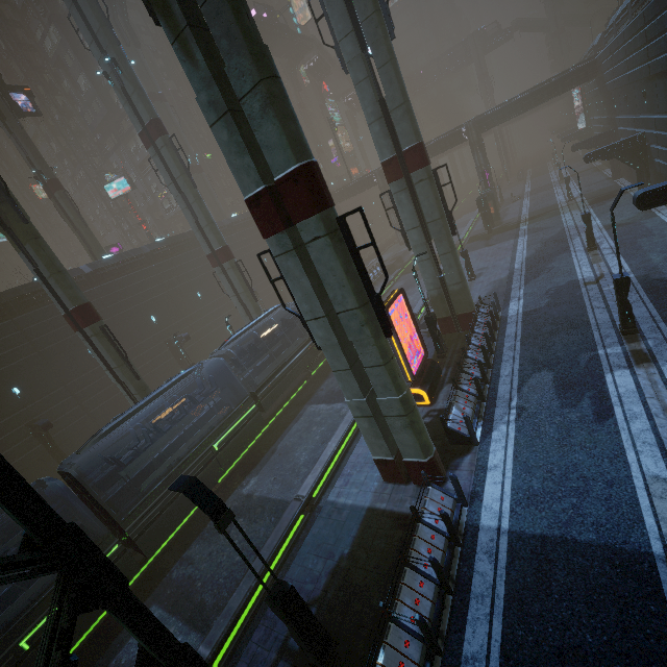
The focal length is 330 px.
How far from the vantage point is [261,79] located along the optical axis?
23.0ft

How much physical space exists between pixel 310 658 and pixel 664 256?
76.6 feet

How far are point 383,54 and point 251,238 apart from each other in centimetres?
3312

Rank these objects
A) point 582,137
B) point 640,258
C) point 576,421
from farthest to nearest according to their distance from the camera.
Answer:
point 582,137
point 640,258
point 576,421

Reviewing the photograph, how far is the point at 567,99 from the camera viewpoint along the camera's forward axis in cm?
7044

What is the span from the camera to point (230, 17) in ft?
22.1

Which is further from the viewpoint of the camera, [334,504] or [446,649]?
[334,504]

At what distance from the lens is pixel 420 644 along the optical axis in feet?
23.2

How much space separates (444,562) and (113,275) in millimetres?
34430

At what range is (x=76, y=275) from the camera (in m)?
28.7

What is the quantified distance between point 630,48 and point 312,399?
3324 cm

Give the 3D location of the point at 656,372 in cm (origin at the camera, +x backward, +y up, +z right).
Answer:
(-1115, -131, 1078)

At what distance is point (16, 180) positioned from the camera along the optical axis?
2606 inches

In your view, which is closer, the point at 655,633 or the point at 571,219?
the point at 655,633

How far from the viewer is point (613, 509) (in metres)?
8.13

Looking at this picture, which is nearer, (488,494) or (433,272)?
(488,494)

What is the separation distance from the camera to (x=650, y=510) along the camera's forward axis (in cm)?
780

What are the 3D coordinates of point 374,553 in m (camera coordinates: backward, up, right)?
(-9.68, -6.40, 1.19)

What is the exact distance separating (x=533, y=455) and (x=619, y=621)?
14.3 ft

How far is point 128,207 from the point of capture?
187 feet

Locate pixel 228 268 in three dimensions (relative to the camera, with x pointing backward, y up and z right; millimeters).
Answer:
(-25469, 4974, -7999)

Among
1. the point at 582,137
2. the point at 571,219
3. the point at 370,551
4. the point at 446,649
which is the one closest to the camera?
the point at 446,649

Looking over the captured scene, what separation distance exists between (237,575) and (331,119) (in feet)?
192
